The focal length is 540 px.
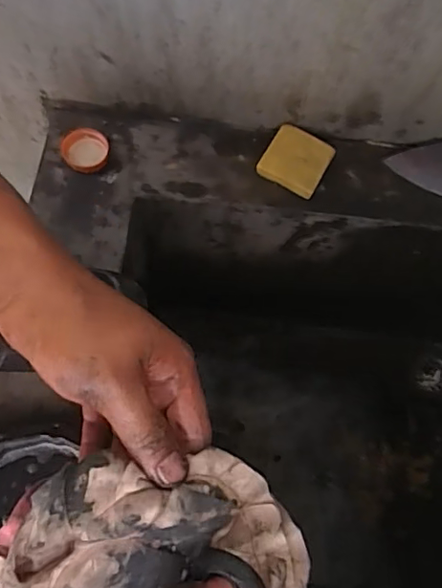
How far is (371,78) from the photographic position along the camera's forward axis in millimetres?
570

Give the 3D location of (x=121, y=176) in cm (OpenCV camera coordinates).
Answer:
(-12.2, -14.5, 66.8)

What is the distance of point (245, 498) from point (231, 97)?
473mm

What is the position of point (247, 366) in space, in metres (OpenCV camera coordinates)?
(0.056, 0.151, 1.139)

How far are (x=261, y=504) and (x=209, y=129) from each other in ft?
1.670

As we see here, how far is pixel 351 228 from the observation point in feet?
2.218

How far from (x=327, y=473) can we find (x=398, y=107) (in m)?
0.719

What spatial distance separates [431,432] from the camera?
40.86 inches

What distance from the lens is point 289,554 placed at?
11.37 inches

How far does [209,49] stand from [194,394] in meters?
0.410

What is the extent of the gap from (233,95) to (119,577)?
512mm

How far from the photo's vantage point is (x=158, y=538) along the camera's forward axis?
0.279 m

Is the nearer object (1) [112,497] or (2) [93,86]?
(1) [112,497]

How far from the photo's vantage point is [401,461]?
103.8cm

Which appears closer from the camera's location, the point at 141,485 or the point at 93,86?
the point at 141,485

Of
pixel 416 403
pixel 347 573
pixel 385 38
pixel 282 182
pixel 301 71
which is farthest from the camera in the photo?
pixel 416 403

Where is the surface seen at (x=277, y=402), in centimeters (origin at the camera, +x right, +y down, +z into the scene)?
(12.0, 22.4, 113.4)

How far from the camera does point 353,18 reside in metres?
0.498

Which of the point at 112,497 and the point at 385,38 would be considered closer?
the point at 112,497

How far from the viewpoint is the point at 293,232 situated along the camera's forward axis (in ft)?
2.313

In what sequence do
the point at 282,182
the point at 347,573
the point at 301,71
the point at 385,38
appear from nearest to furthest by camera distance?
the point at 385,38
the point at 301,71
the point at 282,182
the point at 347,573

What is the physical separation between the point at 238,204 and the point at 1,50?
0.317 metres

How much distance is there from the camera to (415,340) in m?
1.067
